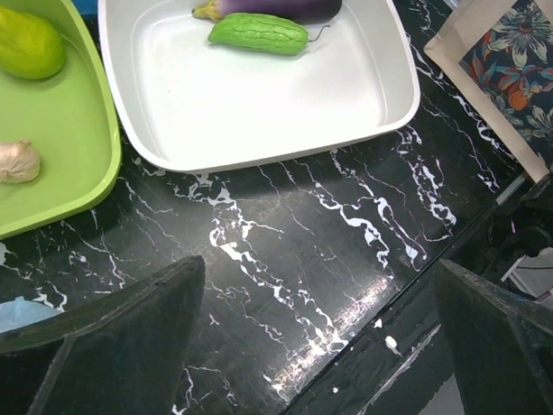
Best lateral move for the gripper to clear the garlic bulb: right.
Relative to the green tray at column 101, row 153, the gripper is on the right.
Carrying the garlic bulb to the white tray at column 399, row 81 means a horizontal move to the right in the frame.
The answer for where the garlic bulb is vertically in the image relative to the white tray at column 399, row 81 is down.
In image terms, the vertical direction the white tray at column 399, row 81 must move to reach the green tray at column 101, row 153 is down.
